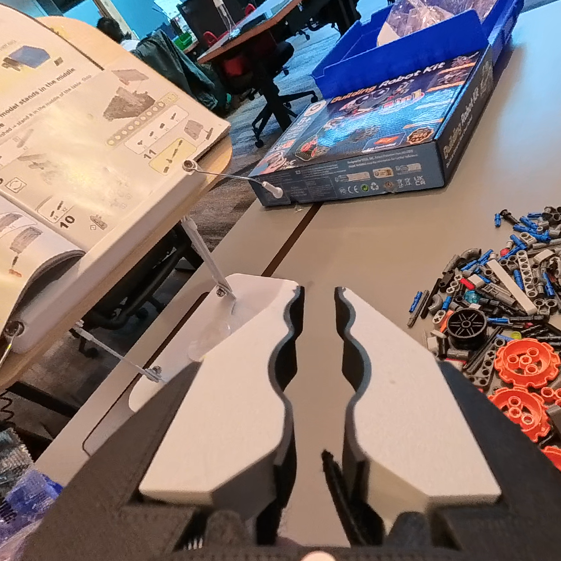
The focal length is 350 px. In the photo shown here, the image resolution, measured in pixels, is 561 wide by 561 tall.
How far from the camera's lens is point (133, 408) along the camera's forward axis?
1.443 ft

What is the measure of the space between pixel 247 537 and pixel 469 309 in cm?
27.1

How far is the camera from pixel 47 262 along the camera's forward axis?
0.282 meters

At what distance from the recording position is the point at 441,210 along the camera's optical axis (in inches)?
15.87

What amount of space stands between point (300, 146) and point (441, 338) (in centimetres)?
41.3

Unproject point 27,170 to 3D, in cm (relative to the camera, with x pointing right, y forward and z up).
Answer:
(-20.6, 34.0, 8.7)

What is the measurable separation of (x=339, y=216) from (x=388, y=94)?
0.659 feet

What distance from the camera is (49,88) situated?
37.8 centimetres

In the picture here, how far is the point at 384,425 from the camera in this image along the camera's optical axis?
70 millimetres

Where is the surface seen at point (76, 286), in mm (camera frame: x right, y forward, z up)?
(-155, 299, -8)

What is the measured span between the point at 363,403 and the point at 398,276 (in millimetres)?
310

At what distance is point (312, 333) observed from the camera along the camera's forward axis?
37.2cm

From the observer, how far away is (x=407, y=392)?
0.079 metres

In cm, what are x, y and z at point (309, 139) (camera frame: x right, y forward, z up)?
(5.3, 58.9, 21.4)

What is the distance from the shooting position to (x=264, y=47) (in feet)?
8.533

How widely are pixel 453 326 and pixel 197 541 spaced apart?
0.865 feet

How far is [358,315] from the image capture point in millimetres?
112
